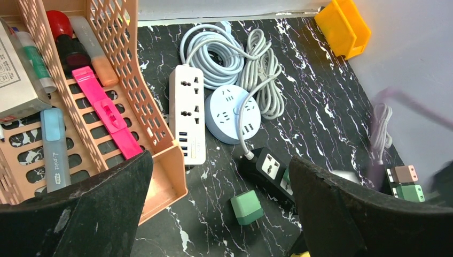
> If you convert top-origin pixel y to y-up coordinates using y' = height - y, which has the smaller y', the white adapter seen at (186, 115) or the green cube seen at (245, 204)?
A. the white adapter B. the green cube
B
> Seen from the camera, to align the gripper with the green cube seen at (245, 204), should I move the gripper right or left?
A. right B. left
A
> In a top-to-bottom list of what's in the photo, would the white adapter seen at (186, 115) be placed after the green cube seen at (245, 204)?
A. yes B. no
B
